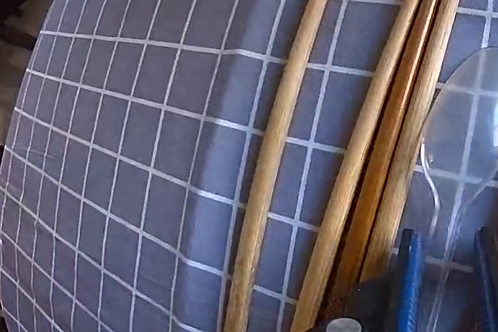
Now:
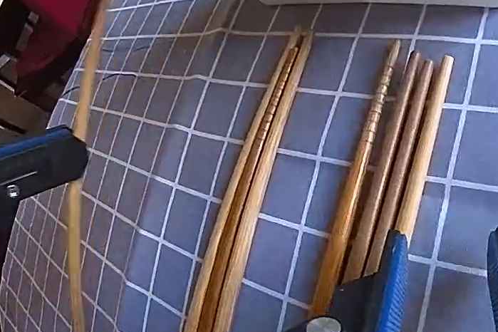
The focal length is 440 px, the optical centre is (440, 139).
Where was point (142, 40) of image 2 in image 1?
out of view
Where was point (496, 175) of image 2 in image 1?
out of view
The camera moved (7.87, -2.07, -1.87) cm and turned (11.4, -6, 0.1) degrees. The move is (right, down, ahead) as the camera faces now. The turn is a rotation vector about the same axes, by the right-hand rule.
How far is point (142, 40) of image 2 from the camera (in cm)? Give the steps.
Same point in image 1: out of view, so can't triangulate
Depth: about 23.7 cm
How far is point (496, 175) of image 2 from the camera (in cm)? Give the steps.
Same point in image 1: out of view, so can't triangulate
Depth: about 14.4 cm
